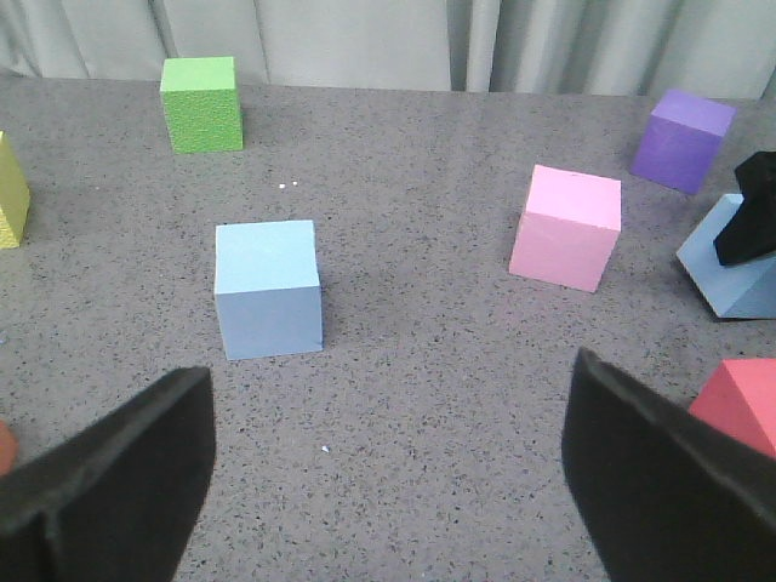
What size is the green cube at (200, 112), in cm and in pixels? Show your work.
True size ≈ 8.3 cm
Edge pixels: (198, 58), (203, 151)
Size in pixels = sqrt((203 - 198)^2 + (151 - 58)^2) = 93 px
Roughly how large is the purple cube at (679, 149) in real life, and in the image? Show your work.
True size ≈ 8.2 cm
Edge pixels: (666, 186), (699, 97)
Size in pixels = sqrt((699 - 666)^2 + (186 - 97)^2) = 95 px
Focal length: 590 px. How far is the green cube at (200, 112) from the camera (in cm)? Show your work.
Distance = focal length * true size / size in pixels = 590 * 8.3 / 93 = 52.7 cm
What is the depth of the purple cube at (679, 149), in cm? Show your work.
Distance = focal length * true size / size in pixels = 590 * 8.2 / 95 = 50.9 cm
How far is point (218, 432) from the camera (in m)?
0.34
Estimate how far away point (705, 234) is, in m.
0.42
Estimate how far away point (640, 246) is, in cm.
47.2
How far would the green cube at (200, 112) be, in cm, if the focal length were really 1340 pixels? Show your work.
Distance = focal length * true size / size in pixels = 1340 * 8.3 / 93 = 119.6 cm
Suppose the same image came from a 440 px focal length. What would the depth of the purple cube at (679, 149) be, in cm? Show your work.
Distance = focal length * true size / size in pixels = 440 * 8.2 / 95 = 38.0 cm
